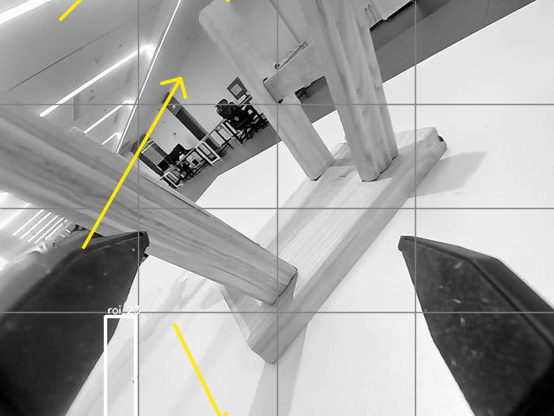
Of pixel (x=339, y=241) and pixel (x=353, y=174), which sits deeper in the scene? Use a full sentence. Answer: Of pixel (x=339, y=241) and pixel (x=353, y=174), the camera is farther from pixel (x=353, y=174).
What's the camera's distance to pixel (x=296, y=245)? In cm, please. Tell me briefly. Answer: Along the camera's viewing axis, pixel (x=296, y=245) is 25.5 cm out.
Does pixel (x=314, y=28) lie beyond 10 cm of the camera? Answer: yes
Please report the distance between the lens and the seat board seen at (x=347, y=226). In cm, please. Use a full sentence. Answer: The range from the camera to the seat board seen at (x=347, y=226) is 21.8 cm.
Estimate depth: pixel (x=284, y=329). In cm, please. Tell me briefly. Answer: Measured from the camera, pixel (x=284, y=329) is 20.0 cm away.
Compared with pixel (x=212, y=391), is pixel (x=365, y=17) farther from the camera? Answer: no
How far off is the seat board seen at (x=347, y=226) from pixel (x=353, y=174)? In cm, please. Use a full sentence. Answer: In the real scene, pixel (x=353, y=174) and the seat board seen at (x=347, y=226) are separated by 8.5 cm, point to point.
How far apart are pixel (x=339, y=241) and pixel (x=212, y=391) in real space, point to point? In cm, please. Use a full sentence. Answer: The actual distance between pixel (x=339, y=241) and pixel (x=212, y=391) is close to 16.4 cm.
